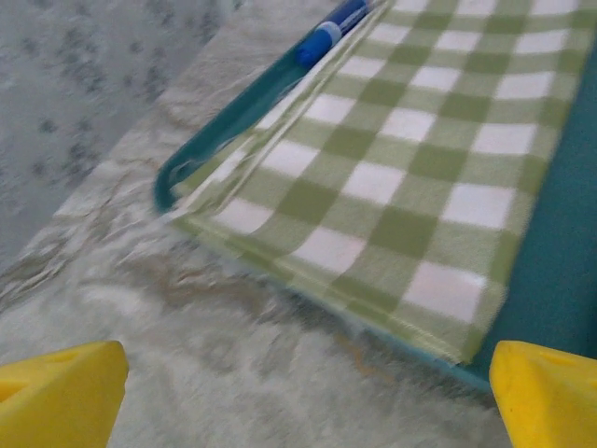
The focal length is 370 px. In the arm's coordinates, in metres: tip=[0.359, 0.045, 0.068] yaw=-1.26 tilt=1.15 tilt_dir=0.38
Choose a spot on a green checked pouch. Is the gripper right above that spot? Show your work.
Green checked pouch: at (380, 193)
Going straight down, the gripper lands at: (330, 413)
Gap right in the picture: about 0.030 m
Gap up in the picture: about 0.096 m
Picture right, in the arm's axes = (cos(yaw), sin(yaw)) = (cos(-1.26), sin(-1.26)) = (0.306, -0.952)
Picture up, in the arm's axes = (-sin(yaw), cos(yaw)) = (0.952, 0.306)
Move = gap right * picture right + gap up * picture up = 0.030 * (0.306, -0.952) + 0.096 * (0.952, 0.306) = (0.101, 0.001) m
Target = tip + move = (0.359, 0.045) + (0.101, 0.001) = (0.460, 0.046) m
Length of the move = sqrt(0.101^2 + 0.001^2) = 0.101 m
Lined up (within 0.02 m)? 0.101 >= 0.02, so no
